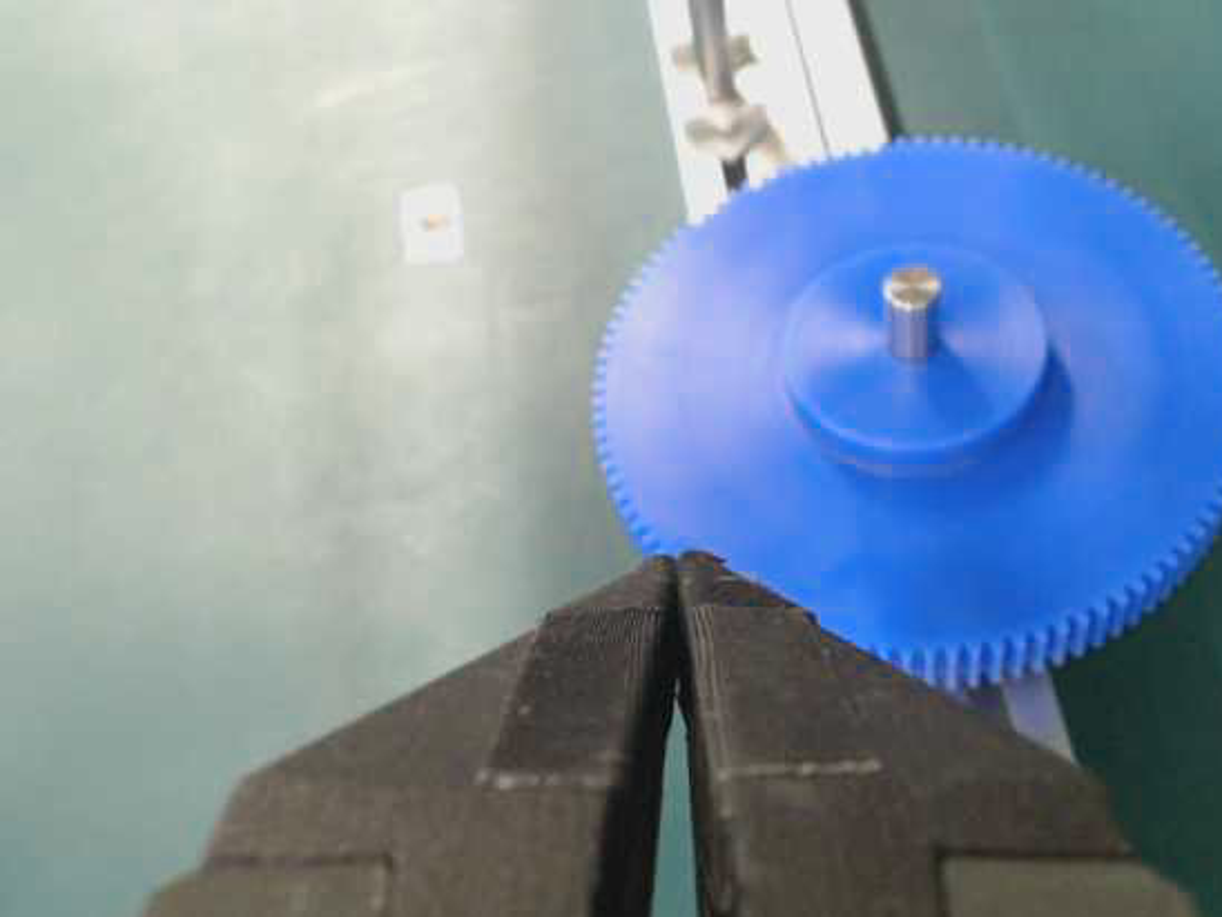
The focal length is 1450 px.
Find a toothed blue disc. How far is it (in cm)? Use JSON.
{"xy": [977, 512], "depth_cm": 29.5}
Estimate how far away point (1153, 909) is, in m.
0.076
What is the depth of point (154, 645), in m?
0.375
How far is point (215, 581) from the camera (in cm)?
38.3
